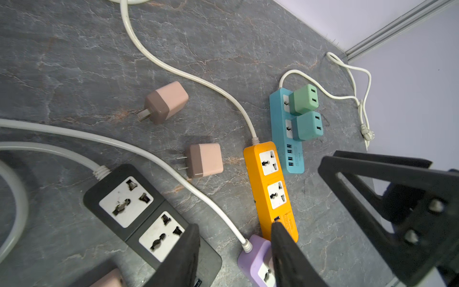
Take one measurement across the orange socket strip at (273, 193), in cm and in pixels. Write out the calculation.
Real span: about 5.6 cm
Edge pixels: (254, 198), (286, 190)
Span in pixels = sqrt((286 - 254)^2 + (198 - 190)^2) = 33 px
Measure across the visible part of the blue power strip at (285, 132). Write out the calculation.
Real span: about 15.2 cm
Edge pixels: (278, 90), (292, 173)
Span in pixels = sqrt((292 - 278)^2 + (173 - 90)^2) = 84 px
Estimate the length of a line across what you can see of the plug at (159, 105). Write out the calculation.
Real span: about 6.8 cm
Edge pixels: (139, 120), (183, 88)
Span in pixels = sqrt((183 - 139)^2 + (120 - 88)^2) = 54 px
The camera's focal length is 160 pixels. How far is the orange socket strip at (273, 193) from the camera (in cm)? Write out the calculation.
Depth = focal length * real span / span in pixels = 160 * 5.6 / 33 = 27.2 cm
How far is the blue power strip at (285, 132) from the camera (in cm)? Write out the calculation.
Depth = focal length * real span / span in pixels = 160 * 15.2 / 84 = 29.0 cm
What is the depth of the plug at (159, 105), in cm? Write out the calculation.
Depth = focal length * real span / span in pixels = 160 * 6.8 / 54 = 20.1 cm
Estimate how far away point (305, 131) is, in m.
0.28
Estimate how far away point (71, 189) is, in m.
0.16
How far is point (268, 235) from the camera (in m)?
0.25
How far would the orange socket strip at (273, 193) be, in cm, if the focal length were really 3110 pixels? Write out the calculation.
Depth = focal length * real span / span in pixels = 3110 * 5.6 / 33 = 527.8 cm
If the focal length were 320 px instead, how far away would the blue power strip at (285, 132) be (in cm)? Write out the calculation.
Depth = focal length * real span / span in pixels = 320 * 15.2 / 84 = 57.9 cm
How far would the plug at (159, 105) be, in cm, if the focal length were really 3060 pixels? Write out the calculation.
Depth = focal length * real span / span in pixels = 3060 * 6.8 / 54 = 385.3 cm
